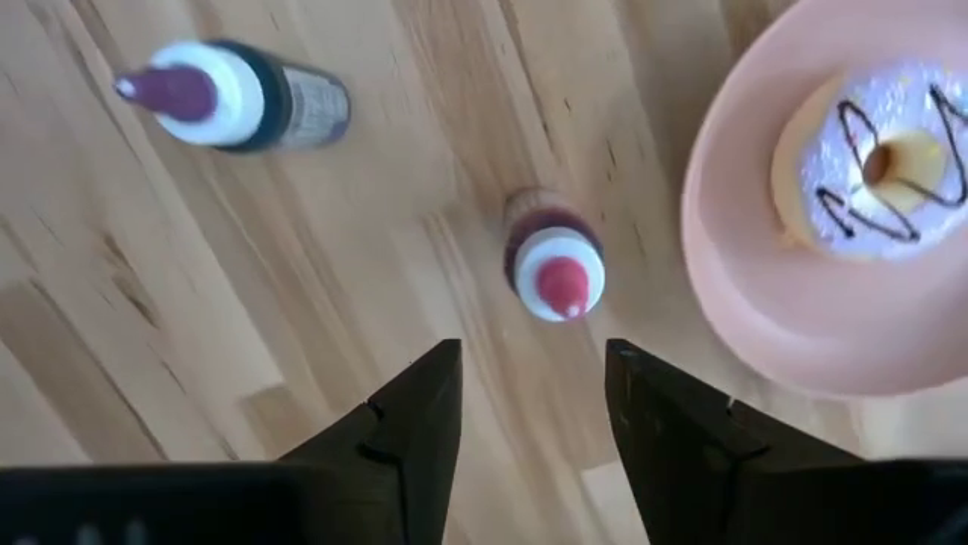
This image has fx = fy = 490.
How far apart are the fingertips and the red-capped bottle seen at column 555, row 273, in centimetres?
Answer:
4.0
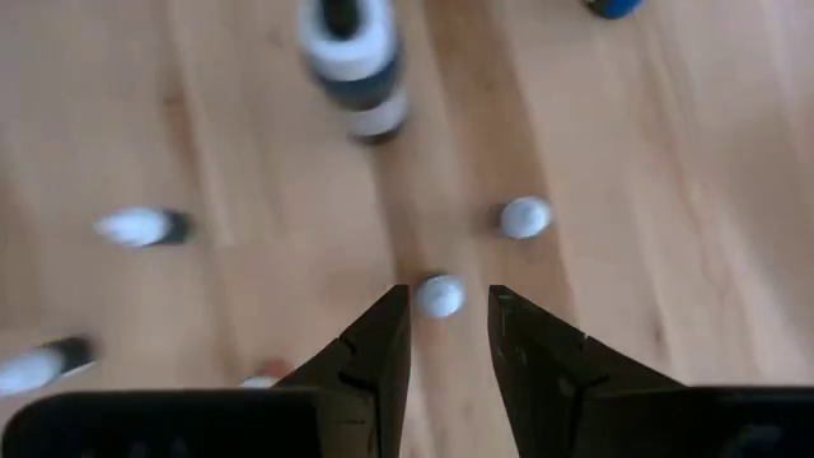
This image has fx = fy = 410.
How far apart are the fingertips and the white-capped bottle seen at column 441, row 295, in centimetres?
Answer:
6.6
